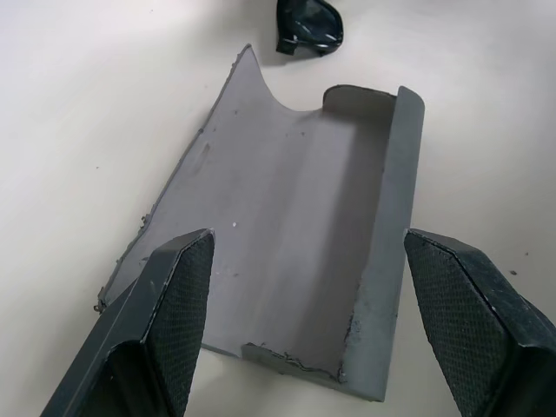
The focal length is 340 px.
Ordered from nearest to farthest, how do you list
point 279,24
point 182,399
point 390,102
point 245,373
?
point 182,399
point 245,373
point 390,102
point 279,24

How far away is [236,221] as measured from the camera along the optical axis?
0.17 metres

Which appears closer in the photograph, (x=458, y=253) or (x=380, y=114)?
(x=458, y=253)

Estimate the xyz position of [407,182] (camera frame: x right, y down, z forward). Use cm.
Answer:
(6.1, -1.4, 16.4)

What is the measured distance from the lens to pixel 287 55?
24.7 cm

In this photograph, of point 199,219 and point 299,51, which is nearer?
point 199,219

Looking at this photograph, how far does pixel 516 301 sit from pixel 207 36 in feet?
0.90

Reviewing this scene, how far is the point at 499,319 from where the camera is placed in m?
0.06

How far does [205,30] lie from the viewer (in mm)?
269

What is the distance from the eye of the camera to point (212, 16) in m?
0.28

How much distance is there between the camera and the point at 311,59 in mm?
242

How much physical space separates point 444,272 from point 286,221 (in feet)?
0.34

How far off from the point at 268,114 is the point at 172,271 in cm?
16.3

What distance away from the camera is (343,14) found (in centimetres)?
26.6

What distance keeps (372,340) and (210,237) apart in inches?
2.65

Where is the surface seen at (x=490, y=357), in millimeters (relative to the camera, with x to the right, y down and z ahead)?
(39, 27, 63)

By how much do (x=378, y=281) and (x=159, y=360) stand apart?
9.4cm

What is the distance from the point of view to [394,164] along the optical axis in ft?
0.54

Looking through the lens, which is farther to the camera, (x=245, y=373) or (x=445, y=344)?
(x=245, y=373)

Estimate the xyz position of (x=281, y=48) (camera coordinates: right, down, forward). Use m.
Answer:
(0.001, -0.115, 0.237)

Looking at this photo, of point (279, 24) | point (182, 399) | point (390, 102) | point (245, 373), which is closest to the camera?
point (182, 399)

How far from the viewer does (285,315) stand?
152mm
